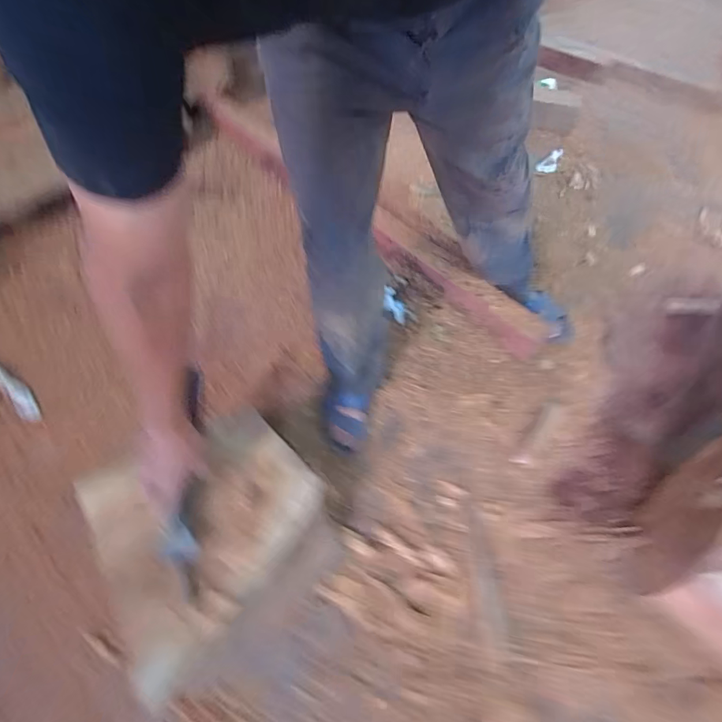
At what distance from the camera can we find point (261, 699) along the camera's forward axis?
70.1 cm

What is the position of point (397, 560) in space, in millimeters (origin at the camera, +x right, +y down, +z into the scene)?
(68, 364, 784)

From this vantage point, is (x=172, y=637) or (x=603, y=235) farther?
(x=603, y=235)

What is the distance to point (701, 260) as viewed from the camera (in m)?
1.201

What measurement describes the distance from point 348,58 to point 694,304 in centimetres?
108.9

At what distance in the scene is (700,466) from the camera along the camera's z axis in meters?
0.633

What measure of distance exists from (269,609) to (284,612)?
0.026 m

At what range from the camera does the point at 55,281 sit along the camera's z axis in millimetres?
1165

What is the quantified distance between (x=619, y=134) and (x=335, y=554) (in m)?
1.821

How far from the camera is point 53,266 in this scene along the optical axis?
46.90 inches

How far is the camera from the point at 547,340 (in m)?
1.007

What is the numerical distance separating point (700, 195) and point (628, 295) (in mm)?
611

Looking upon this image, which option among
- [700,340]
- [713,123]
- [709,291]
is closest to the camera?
[700,340]

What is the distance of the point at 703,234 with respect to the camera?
4.031ft

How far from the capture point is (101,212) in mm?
309

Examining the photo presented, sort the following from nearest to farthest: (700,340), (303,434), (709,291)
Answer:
(303,434), (700,340), (709,291)

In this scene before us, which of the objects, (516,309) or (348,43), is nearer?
(348,43)

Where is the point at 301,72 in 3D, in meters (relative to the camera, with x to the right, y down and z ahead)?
(-0.071, -0.345, 0.476)

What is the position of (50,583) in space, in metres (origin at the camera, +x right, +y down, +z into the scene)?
(-0.587, 0.417, 0.810)

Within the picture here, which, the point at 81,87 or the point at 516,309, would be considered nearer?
the point at 81,87

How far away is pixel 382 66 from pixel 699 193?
141.8cm

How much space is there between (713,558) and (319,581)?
0.585m

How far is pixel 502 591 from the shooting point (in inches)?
29.57
